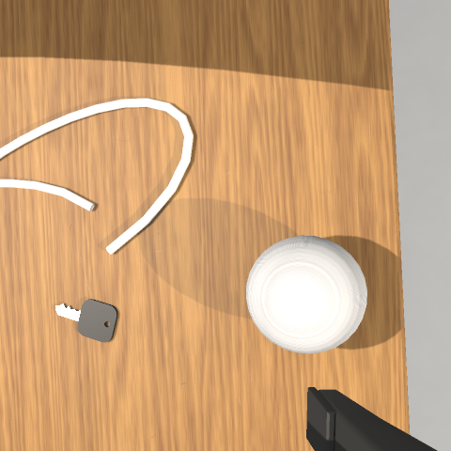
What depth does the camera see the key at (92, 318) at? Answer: Approximately 0.515 m.
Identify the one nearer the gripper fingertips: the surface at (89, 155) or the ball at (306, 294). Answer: The ball at (306, 294).
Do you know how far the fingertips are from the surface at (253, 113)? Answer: Approximately 0.351 m.
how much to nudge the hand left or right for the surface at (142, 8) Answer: 0.024 m right.
